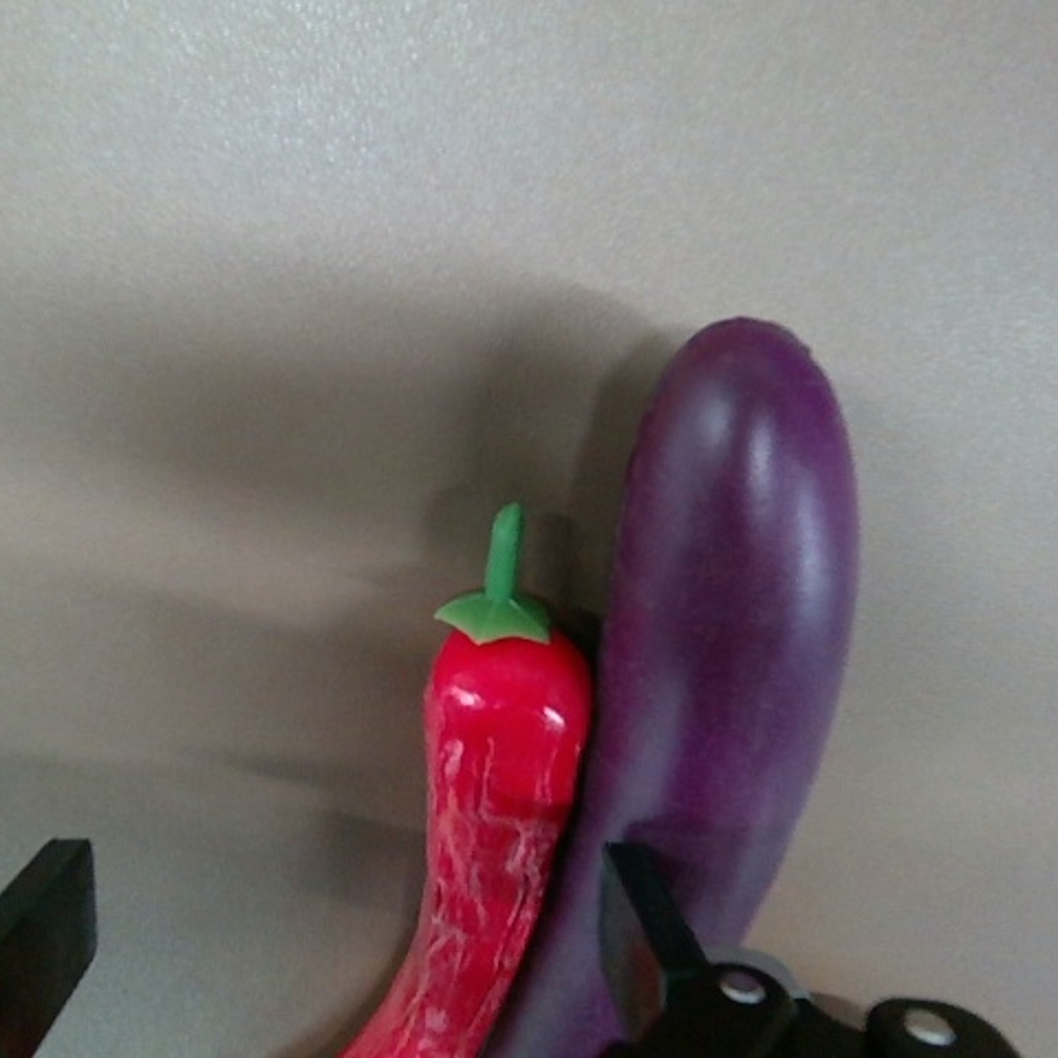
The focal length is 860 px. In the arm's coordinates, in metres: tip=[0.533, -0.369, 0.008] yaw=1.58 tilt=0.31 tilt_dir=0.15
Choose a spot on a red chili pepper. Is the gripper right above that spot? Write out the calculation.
Red chili pepper: at (512, 684)
Spot straight below the gripper: (350, 811)
Gap right in the image ≈ 0.029 m
Gap up in the image ≈ 0.042 m
Image right, in the arm's axes = (cos(yaw), sin(yaw)) = (cos(1.58), sin(1.58)) = (-0.009, 1.000)
Image up, in the arm's axes = (-sin(yaw), cos(yaw)) = (-1.000, -0.009)
Move = gap right × image right + gap up × image up = 0.029 × (-0.009, 1.000) + 0.042 × (-1.000, -0.009) = (-0.042, 0.029) m
Goal = tip + move = (0.533, -0.369) + (-0.042, 0.029) = (0.491, -0.340) m
Length of the move = √((-0.042)² + 0.029²) = 0.051 m
Lined up (within 0.02 m)? 0.051 ≥ 0.02, so no
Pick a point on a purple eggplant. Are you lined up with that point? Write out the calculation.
Purple eggplant: at (721, 655)
Spot straight below the gripper: (350, 811)
Gap right in the image ≈ 0.059 m
Gap up in the image ≈ 0.052 m
Image right, in the arm's axes = (cos(yaw), sin(yaw)) = (cos(1.58), sin(1.58)) = (-0.009, 1.000)
Image up, in the arm's axes = (-sin(yaw), cos(yaw)) = (-1.000, -0.009)
Move = gap right × image right + gap up × image up = 0.059 × (-0.009, 1.000) + 0.052 × (-1.000, -0.009) = (-0.053, 0.059) m
Goal = tip + move = (0.533, -0.369) + (-0.053, 0.059) = (0.480, -0.310) m
Length of the move = √((-0.053)² + 0.059²) = 0.079 m
Lined up (within 0.02 m)? 0.079 ≥ 0.02, so no
